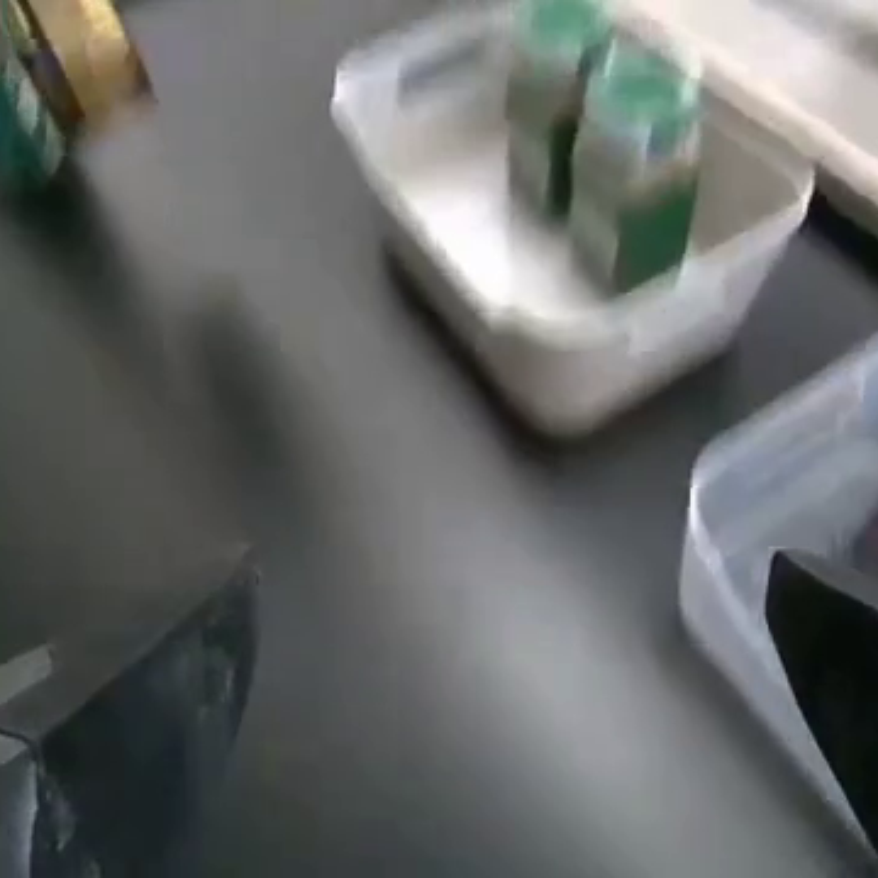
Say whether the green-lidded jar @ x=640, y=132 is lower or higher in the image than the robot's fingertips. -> higher
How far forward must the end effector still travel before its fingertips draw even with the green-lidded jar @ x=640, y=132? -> 23.4 centimeters
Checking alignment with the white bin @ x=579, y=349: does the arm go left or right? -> right
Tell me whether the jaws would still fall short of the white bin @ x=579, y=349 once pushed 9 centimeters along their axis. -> yes
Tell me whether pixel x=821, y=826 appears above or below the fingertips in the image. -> below
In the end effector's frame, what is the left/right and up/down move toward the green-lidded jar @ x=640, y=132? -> right 6.2 centimeters / up 6.1 centimeters
